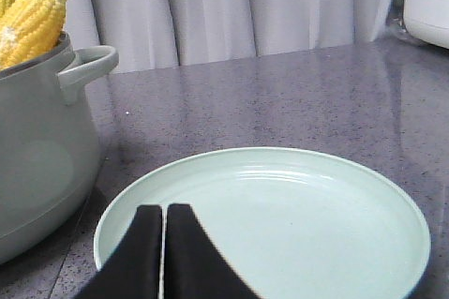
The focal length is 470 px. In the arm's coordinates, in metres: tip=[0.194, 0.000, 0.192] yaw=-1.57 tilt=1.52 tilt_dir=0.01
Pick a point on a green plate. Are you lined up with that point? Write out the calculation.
Green plate: pixel (277, 231)
Where the gripper would land if lowered vertically: below the image
Offset right in the image ~ 0.064 m
Offset up in the image ~ 0.158 m
Image right, in the arm's axes = (cos(yaw), sin(yaw)) = (cos(-1.57), sin(-1.57)) = (0.001, -1.000)
Image up, in the arm's axes = (-sin(yaw), cos(yaw)) = (1.000, 0.001)
Move = offset right * image right + offset up * image up = 0.064 * (0.001, -1.000) + 0.158 * (1.000, 0.001) = (0.158, -0.064) m
Goal = tip + move = (0.194, 0.000) + (0.158, -0.064) = (0.352, -0.064) m
Distance to move = sqrt(0.158**2 + (-0.064)**2) = 0.170 m
Lined up (within 0.02 m)? 0.170 >= 0.02, so no
